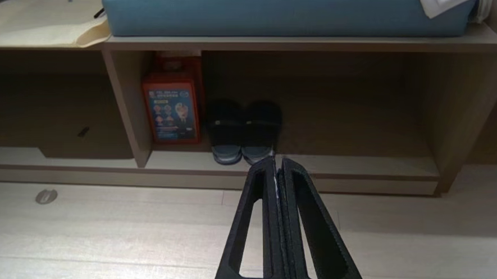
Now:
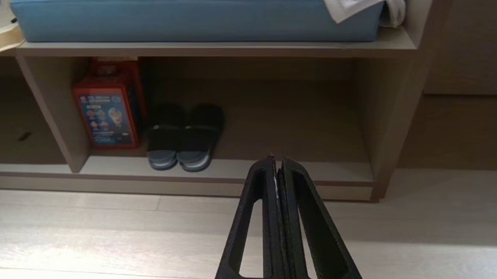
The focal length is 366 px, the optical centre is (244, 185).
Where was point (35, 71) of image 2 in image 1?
[116, 65]
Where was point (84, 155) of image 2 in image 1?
[148, 150]
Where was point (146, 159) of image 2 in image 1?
[211, 154]
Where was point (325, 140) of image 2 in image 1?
[385, 135]
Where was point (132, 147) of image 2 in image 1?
[194, 143]
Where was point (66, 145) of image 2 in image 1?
[136, 140]
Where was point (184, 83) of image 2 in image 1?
[234, 79]
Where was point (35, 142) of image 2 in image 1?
[95, 137]
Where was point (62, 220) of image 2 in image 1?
[128, 215]
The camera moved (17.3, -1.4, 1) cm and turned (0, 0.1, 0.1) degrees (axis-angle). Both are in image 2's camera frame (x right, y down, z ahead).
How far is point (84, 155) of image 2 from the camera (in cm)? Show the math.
In image 1: (148, 150)
Lens distortion: small
Without the rotation = (148, 150) rotated by (0, -0.1, -0.1) degrees = (147, 150)
Parallax in x = 147 − 84 = 63 px
Pixels from centre = 147 − 244 = -97 px
Depth = (focal length × move right − pixels from centre × move ahead) / parallax = (366 × 17.3 − (-97) × 1) / 63 = (6331.8 − (-97)) / 63 = 6428.8 / 63 = 102.0 cm
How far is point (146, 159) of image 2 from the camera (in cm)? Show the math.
In image 1: (211, 154)
Lens distortion: small
Without the rotation = (211, 154) rotated by (0, -0.1, -0.1) degrees = (210, 154)
Parallax in x = 210 − 146 = 64 px
Pixels from centre = 210 − 244 = -34 px
Depth = (focal length × move right − pixels from centre × move ahead) / parallax = (366 × 17.3 − (-34) × 1) / 64 = (6331.8 − (-34)) / 64 = 6365.8 / 64 = 99.5 cm
